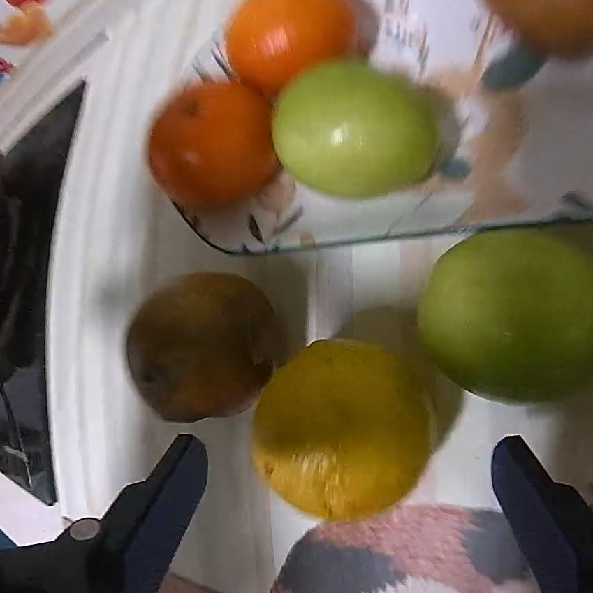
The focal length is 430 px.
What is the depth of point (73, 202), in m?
0.297
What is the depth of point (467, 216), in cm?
14.0
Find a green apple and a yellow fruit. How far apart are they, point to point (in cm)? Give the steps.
Green apple: pixel (352, 130), depth ≈ 12.7 cm
Yellow fruit: pixel (344, 423), depth ≈ 12.1 cm
Gap in the image plane ≈ 9.0 cm
Depth gap = 12.7 − 12.1 = 0.6 cm
Distance = √(gap in the image plane² + depth gap²) = √(9.0² + 0.6²) = 9.0 cm
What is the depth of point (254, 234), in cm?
18.2
